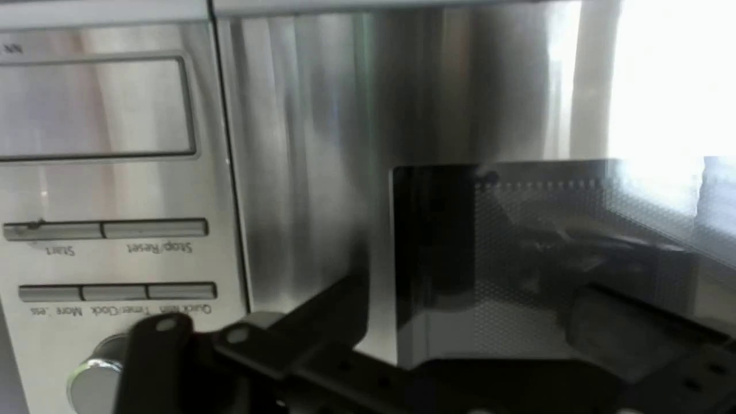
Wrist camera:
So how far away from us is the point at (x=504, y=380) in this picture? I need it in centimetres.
Somewhere near 9.0 cm.
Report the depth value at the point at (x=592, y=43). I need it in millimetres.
Roughly 117 mm.
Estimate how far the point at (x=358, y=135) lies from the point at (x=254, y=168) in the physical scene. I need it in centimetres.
Just about 3.4 cm.
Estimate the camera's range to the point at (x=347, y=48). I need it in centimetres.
I'd say 12.0 cm.
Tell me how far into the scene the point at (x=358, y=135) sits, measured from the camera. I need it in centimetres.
About 12.6 cm.
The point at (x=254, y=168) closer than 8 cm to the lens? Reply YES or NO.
NO
